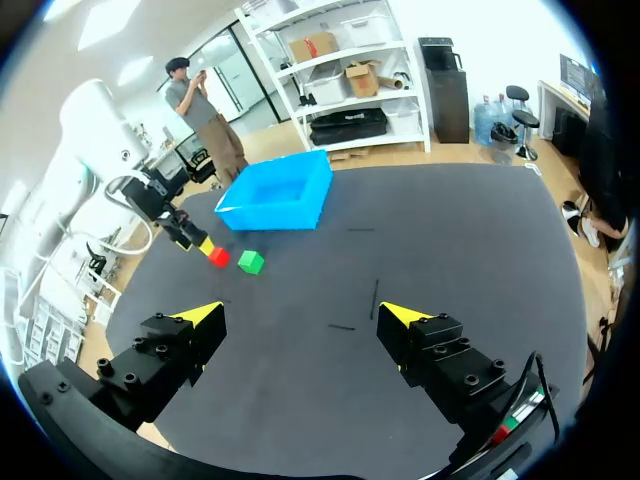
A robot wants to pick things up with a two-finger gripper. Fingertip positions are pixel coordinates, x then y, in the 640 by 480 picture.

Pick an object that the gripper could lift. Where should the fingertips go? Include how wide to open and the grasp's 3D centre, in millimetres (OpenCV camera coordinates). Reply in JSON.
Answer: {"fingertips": [[247, 278], [261, 252]], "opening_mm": 57, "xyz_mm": [-98, 59, 374]}

